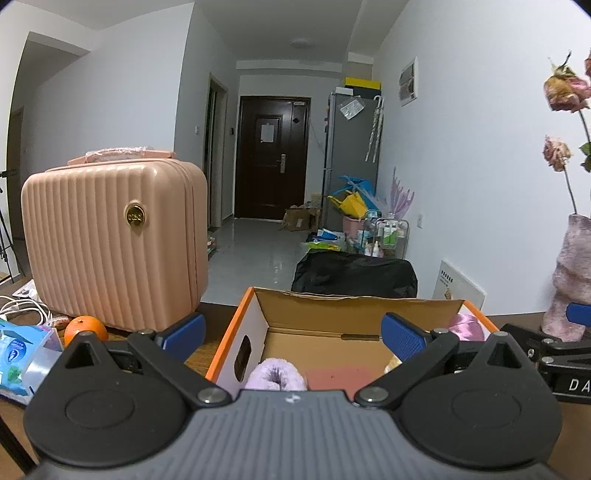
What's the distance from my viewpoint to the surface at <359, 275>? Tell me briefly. About 3.5 feet.
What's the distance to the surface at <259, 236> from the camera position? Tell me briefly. Around 12.1 feet.
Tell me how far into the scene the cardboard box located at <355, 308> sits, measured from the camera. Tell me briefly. Estimated at 1.2 feet.
